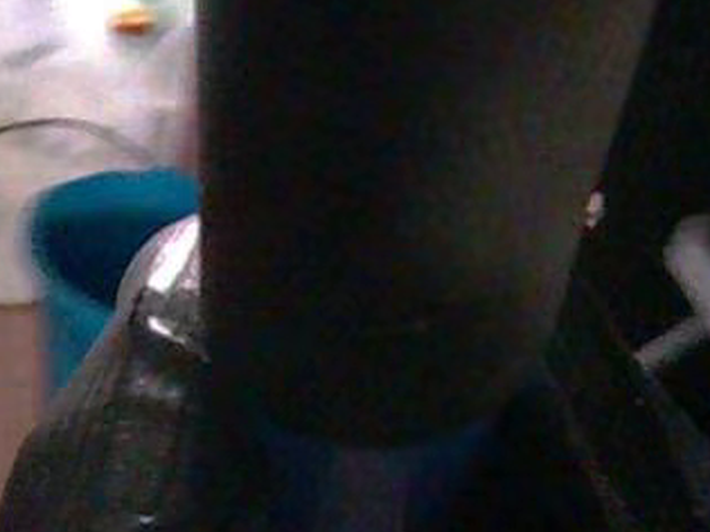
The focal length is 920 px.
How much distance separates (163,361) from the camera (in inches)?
2.55

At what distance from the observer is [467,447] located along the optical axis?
0.231 ft

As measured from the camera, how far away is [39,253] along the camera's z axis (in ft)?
3.093

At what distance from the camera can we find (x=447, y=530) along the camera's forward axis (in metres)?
0.077

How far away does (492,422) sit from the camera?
0.070m

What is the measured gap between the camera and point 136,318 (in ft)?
0.221

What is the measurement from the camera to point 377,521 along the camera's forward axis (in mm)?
73

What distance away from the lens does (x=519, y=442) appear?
0.223 feet

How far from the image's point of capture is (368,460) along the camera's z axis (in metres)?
0.069
